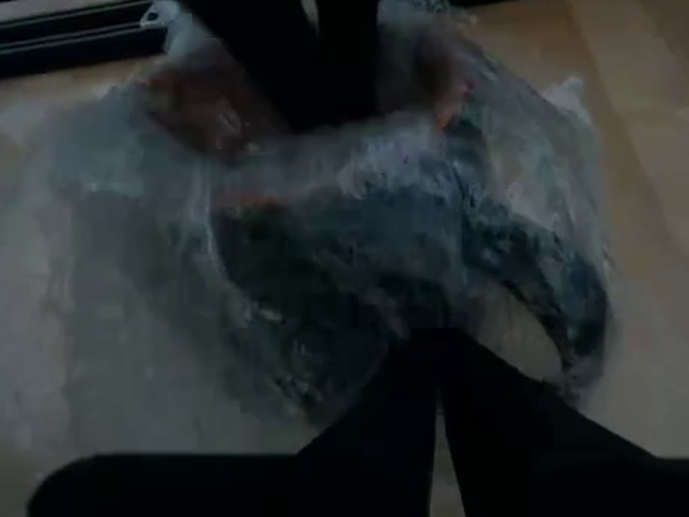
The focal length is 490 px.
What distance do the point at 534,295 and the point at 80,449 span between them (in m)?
0.18

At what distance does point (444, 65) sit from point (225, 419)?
0.470 ft

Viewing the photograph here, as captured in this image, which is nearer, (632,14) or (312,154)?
(312,154)

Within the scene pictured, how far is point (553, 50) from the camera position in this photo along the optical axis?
300mm

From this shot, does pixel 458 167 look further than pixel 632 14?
No

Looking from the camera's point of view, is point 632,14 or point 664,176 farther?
point 632,14

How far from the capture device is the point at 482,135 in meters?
0.11

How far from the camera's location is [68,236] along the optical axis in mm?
284

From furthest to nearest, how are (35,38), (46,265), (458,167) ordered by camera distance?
(35,38), (46,265), (458,167)

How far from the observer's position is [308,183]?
107 millimetres

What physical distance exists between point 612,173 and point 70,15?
46.3 centimetres

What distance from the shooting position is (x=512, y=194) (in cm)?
11.0

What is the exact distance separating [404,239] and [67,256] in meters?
0.23

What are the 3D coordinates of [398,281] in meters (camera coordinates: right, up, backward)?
(0.012, -0.005, -0.109)

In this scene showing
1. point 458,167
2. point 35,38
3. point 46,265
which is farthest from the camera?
point 35,38

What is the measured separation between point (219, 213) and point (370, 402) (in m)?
0.06

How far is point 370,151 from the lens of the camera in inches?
4.22

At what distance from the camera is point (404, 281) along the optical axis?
0.11 metres

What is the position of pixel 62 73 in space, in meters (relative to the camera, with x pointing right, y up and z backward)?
(-0.232, 0.153, -0.426)

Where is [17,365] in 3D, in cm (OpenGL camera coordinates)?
(-14.6, -4.8, -23.2)

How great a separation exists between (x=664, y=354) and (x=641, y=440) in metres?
0.03

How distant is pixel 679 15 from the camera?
296mm

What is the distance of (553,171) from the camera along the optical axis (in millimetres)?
116
